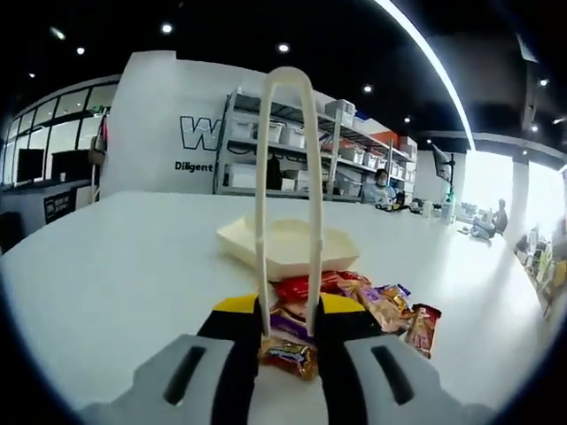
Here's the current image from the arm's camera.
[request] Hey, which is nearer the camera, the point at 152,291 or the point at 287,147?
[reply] The point at 152,291.
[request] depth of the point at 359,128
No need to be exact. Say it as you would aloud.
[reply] Two hundred seventy-three centimetres.
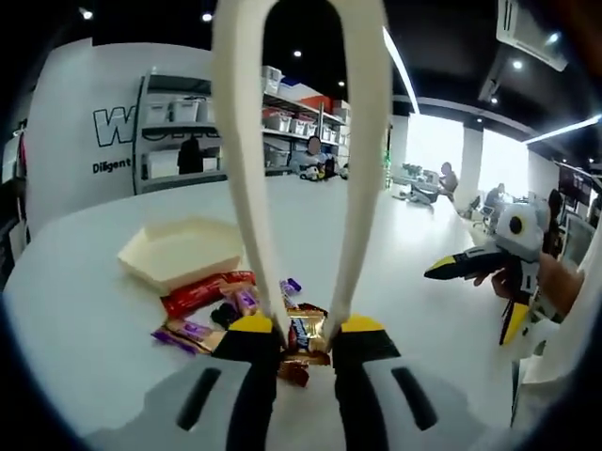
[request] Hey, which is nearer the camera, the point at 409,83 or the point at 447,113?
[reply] The point at 409,83.
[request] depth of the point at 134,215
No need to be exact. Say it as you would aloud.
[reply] Forty-two centimetres.
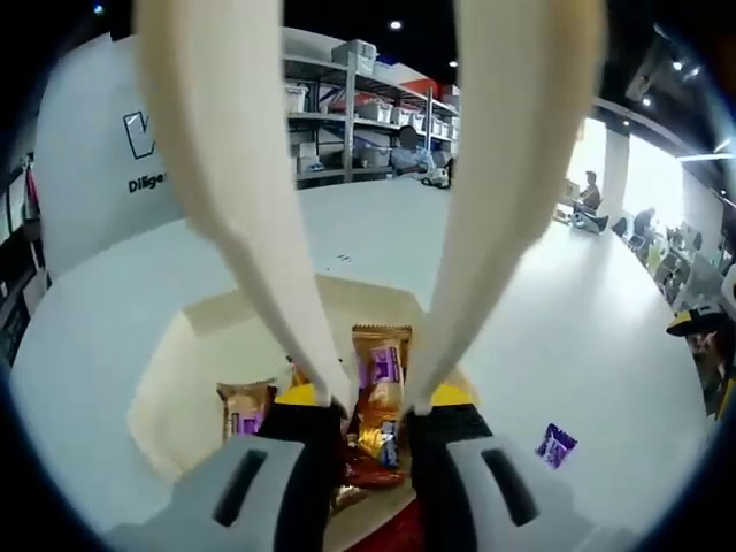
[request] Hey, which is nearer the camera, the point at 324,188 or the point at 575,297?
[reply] The point at 575,297.
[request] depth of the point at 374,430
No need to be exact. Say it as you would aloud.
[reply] Ten centimetres.
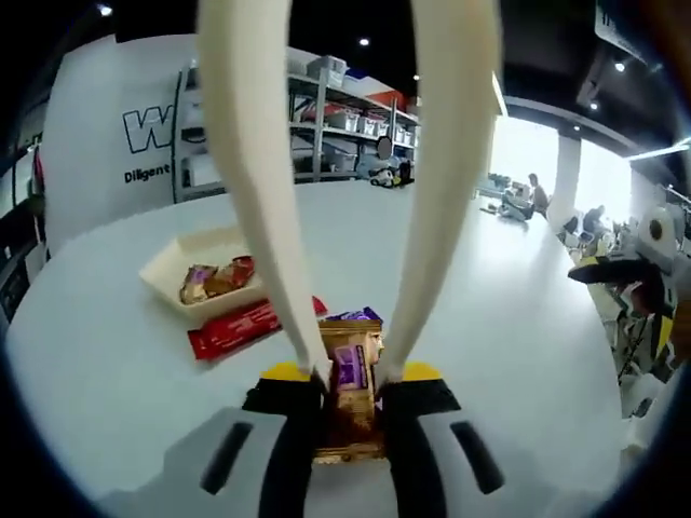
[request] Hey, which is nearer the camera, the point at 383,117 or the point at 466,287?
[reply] The point at 466,287.
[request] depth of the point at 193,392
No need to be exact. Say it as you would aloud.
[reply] Eleven centimetres.
